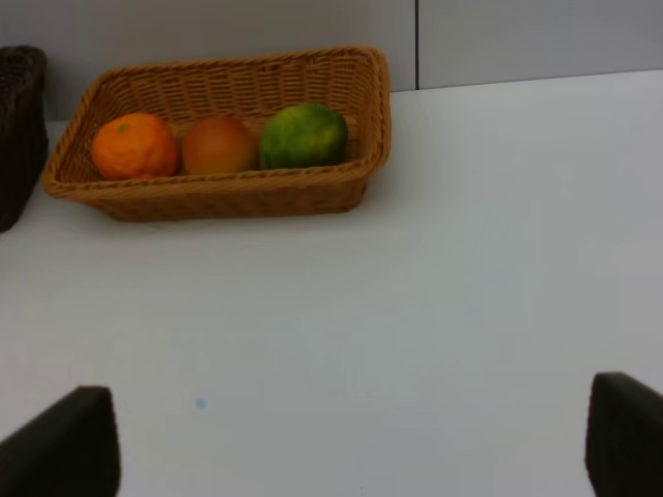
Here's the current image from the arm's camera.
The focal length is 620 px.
How much farther the spot at (311, 65) is than the spot at (472, 308) from the camera: 0.156 meters.
How much farther the spot at (510, 105) is than the spot at (630, 184) from the camera: 0.098 meters.
The real-world distance between the spot at (303, 21) and the spot at (472, 308) is approximately 0.326 meters.
In this image, the depth of the spot at (39, 154) is roughly 0.622 meters.
The spot at (303, 21) appears at a camera distance of 0.601 meters.
The depth of the spot at (215, 168) is 0.548 meters.
